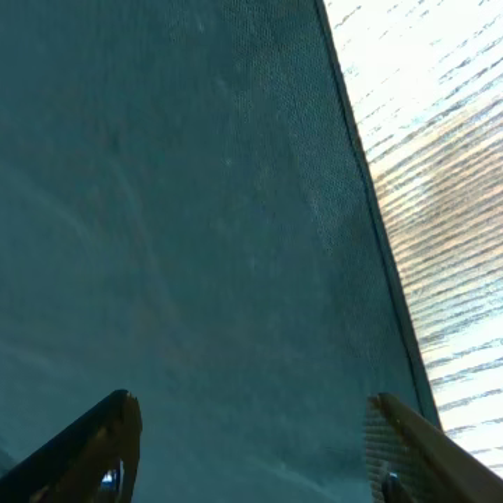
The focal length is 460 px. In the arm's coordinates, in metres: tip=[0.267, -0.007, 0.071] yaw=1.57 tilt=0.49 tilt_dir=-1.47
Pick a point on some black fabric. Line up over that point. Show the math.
Black fabric: at (109, 236)
Going straight down, the gripper lands at: (362, 254)
Error right in the image ≈ -0.124 m
Error up in the image ≈ -0.022 m (measured parallel to the ground, though from here the point appears above the landing spot)
Image right, in the arm's axes = (cos(yaw), sin(yaw)) = (cos(1.57), sin(1.57)) = (0.001, 1.000)
Image up, in the arm's axes = (-sin(yaw), cos(yaw)) = (-1.000, 0.001)
Move = error right × image right + error up × image up = -0.124 × (0.001, 1.000) + (-0.022) × (-1.000, 0.001) = (0.022, -0.124) m
New position = tip + move = (0.267, -0.007) + (0.022, -0.124) = (0.289, -0.131) m
Length of the move = √(0.022² + (-0.124)²) = 0.126 m
Lined up before the move (within 0.02 m)? 0.126 ≥ 0.02, so no
